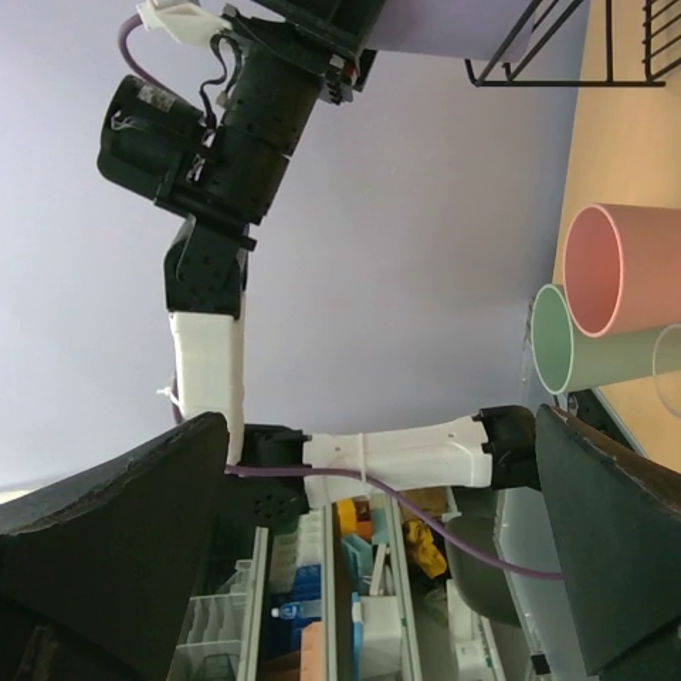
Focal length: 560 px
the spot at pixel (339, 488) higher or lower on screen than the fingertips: lower
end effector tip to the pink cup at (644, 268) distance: 23.5 cm
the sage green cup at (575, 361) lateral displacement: 13.2 cm to the right
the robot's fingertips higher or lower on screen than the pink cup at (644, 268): lower
